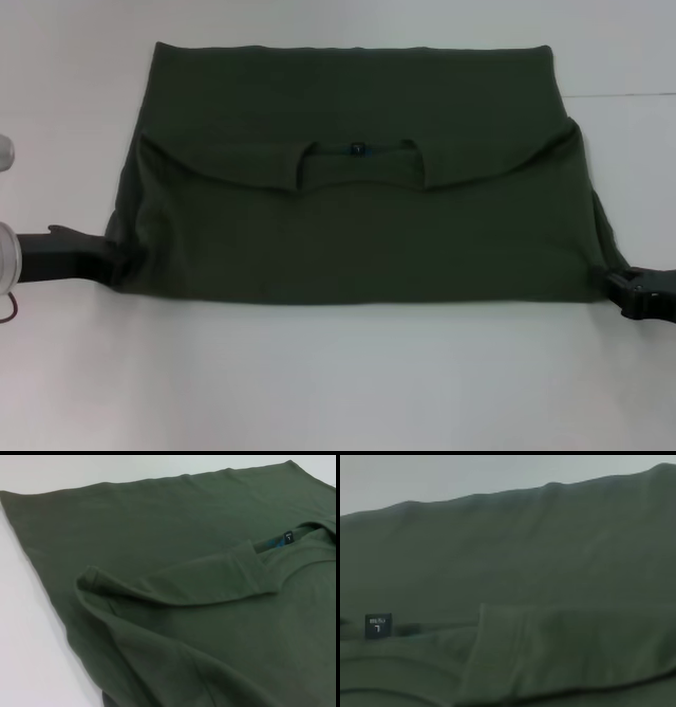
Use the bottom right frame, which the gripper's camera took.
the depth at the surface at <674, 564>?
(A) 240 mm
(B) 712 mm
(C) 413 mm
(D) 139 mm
(C)

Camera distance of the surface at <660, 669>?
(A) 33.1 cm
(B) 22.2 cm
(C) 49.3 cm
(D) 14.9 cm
(A)

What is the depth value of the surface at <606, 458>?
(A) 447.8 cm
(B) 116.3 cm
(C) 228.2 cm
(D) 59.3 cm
(D)

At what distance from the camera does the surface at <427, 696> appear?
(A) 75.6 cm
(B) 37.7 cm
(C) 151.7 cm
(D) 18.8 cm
(B)

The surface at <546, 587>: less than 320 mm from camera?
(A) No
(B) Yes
(A)

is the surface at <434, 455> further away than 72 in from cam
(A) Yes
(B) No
(B)

